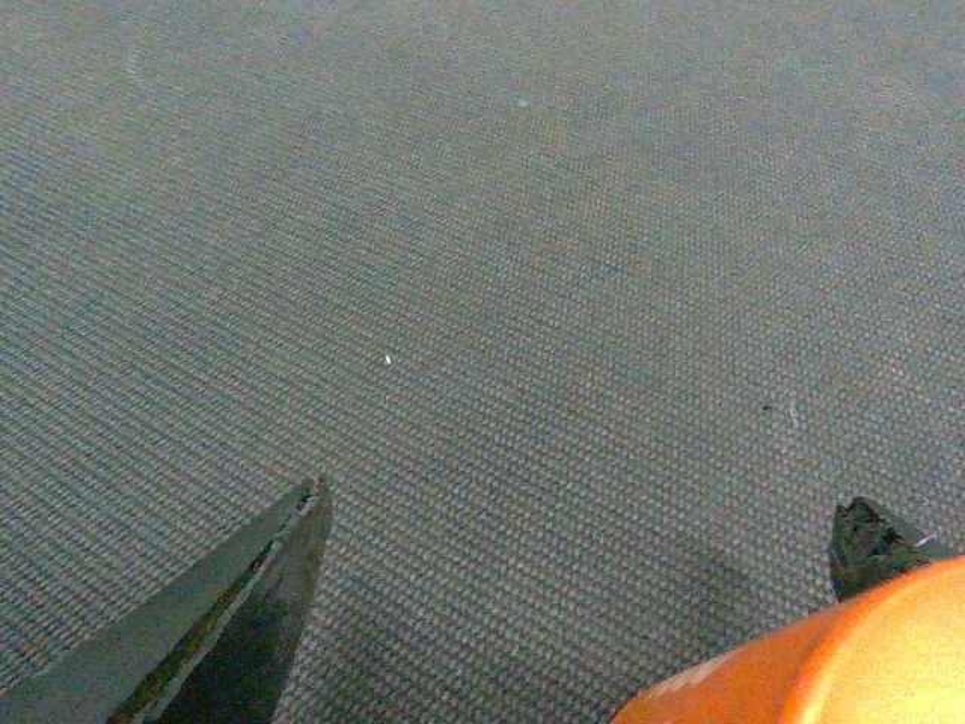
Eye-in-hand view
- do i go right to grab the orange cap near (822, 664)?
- Yep
